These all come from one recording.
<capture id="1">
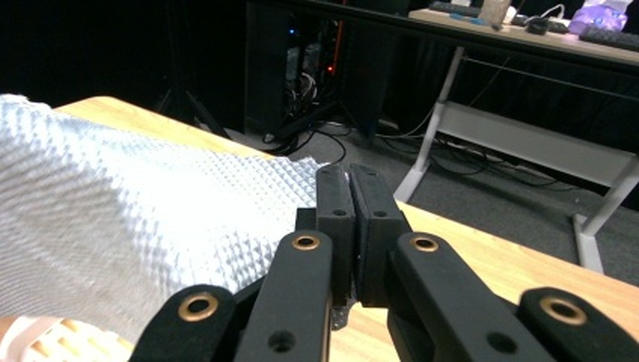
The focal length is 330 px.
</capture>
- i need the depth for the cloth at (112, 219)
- 0.3 ft
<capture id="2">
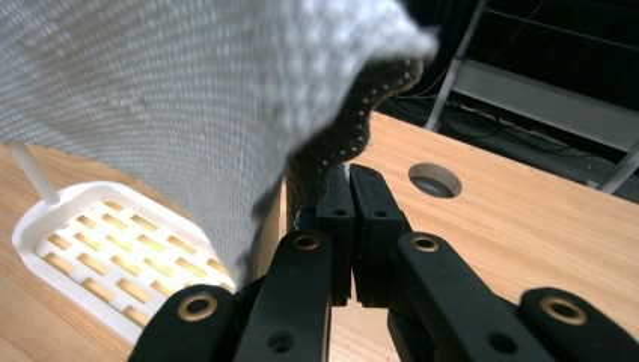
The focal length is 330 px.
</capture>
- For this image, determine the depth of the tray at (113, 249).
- 0.6 ft
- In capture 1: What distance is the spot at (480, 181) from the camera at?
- 5.3 ft
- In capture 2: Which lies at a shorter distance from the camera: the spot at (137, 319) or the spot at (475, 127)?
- the spot at (137, 319)
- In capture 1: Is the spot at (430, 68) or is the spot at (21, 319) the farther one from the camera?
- the spot at (430, 68)
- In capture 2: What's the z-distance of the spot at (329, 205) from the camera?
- 0.3 ft
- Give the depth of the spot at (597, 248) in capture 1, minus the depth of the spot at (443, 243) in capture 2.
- 4.1 ft
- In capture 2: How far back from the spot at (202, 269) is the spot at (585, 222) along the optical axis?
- 0.3 ft
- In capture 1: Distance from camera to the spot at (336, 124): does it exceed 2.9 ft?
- yes
